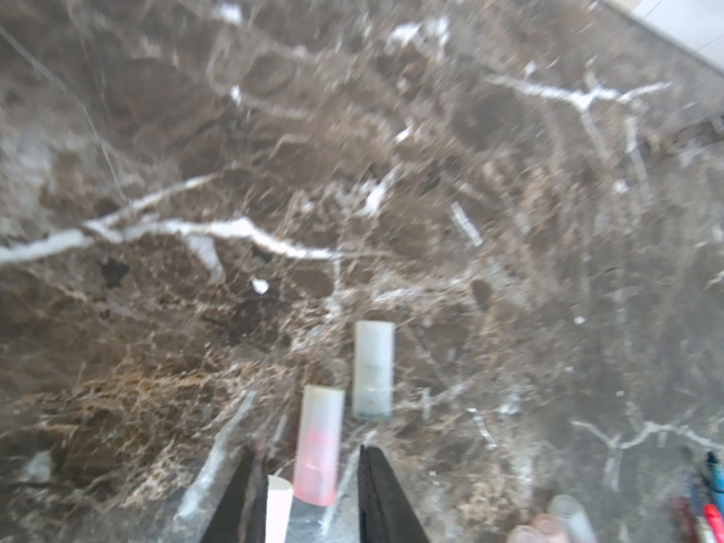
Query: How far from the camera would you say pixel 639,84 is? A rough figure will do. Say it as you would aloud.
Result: Thirty-four centimetres
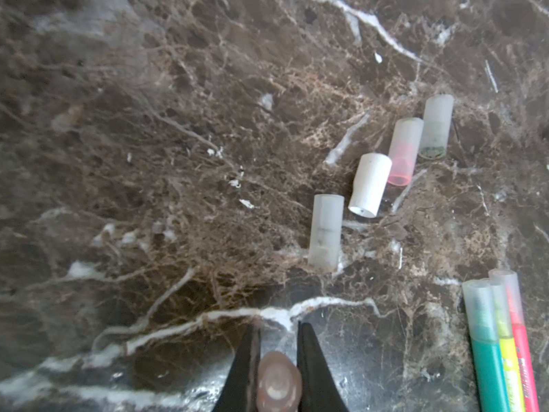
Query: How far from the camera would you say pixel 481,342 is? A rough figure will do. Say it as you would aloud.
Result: Sixteen centimetres
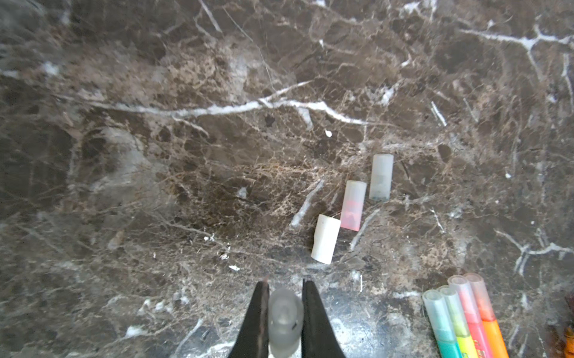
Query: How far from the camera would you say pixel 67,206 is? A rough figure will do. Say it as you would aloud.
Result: Twelve centimetres
